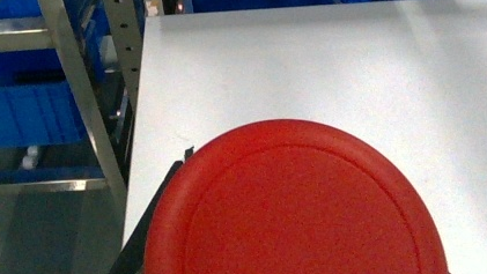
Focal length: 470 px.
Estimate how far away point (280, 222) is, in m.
0.064
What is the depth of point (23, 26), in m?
0.720
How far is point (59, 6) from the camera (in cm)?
67.4
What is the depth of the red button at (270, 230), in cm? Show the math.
True span ~ 4.0 cm
Opposite edges: (148, 230), (437, 230)
Span in the image = 437 - 148 = 289 px
Depth = focal length * true span / span in the image = 470 * 4.0 / 289 = 6.5 cm
